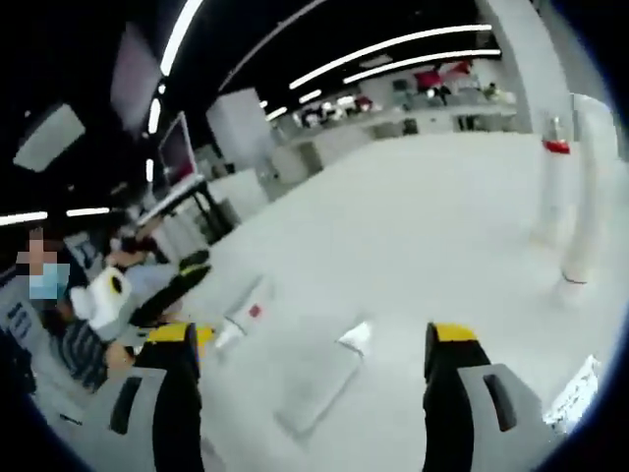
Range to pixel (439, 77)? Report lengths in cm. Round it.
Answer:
272
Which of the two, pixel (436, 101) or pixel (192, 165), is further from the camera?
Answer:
pixel (436, 101)
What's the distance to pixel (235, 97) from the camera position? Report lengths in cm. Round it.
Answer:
371
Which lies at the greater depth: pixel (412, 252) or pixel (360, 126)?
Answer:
pixel (360, 126)
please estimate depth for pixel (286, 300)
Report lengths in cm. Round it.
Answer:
26
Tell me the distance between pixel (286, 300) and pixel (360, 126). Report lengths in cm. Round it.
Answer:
268
